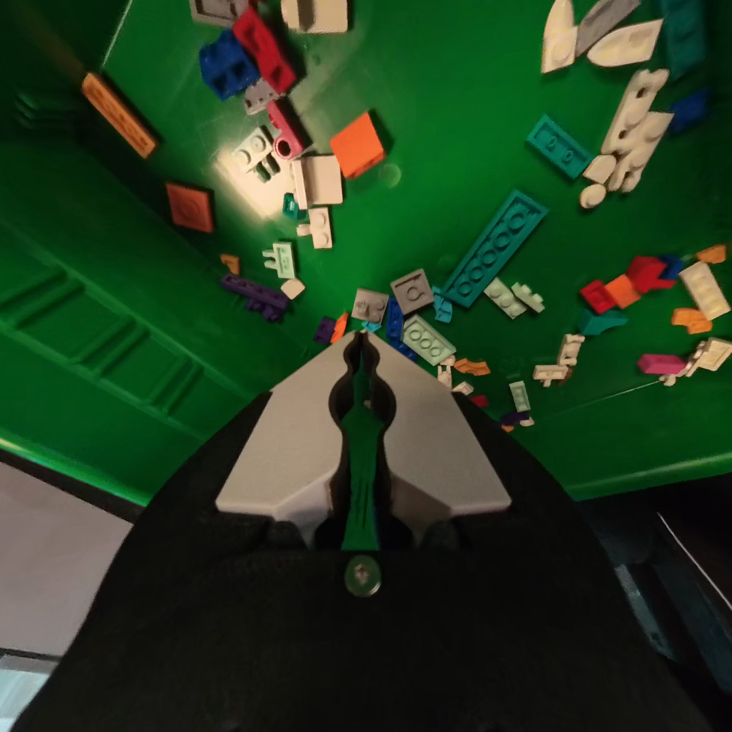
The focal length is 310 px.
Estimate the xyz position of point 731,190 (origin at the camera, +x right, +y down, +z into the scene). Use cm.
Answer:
(12.8, -6.1, 10.8)

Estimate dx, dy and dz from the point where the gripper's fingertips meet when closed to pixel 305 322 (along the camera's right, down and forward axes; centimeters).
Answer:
(-3.4, -0.9, 1.6)

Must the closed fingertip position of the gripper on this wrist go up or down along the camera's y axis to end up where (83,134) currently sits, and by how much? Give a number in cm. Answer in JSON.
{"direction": "up", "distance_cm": 7.4}

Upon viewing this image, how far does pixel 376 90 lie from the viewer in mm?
103

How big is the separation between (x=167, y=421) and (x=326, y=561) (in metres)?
0.089

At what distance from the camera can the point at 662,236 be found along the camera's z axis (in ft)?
0.406

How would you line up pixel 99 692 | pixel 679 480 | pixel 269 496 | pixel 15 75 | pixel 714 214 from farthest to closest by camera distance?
pixel 679 480 > pixel 714 214 > pixel 15 75 > pixel 269 496 > pixel 99 692

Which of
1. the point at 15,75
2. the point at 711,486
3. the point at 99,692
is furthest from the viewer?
the point at 711,486

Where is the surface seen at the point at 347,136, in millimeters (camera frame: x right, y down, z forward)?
(-6, -80, 107)

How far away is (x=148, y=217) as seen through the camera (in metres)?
0.133

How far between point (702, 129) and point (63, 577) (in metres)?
2.783

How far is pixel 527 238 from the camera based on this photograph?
0.129 metres

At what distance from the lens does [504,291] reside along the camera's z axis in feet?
0.465

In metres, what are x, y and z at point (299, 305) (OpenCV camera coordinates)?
(-0.035, -0.032, 0.161)

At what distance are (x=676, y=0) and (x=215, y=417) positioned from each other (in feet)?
0.633

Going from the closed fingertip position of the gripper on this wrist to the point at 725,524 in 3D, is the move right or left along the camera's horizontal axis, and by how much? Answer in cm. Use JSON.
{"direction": "right", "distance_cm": 37.9}

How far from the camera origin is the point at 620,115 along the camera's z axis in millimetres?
99

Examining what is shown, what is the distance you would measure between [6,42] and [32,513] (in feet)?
8.410

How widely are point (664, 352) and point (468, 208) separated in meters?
0.133

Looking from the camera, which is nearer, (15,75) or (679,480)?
(15,75)

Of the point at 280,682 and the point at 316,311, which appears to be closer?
the point at 280,682

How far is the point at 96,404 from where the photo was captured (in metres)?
0.097

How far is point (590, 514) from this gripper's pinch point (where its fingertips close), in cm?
38.6

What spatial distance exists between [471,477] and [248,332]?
0.125 meters

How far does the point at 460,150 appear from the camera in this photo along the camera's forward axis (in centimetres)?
11.2

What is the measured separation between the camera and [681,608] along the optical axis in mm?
431
